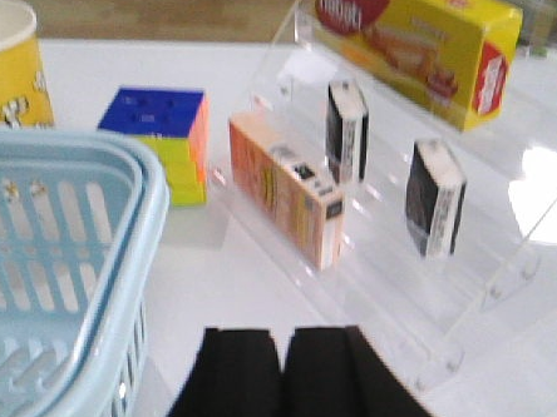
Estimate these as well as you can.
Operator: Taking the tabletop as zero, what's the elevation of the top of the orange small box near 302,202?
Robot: approx. 87 mm
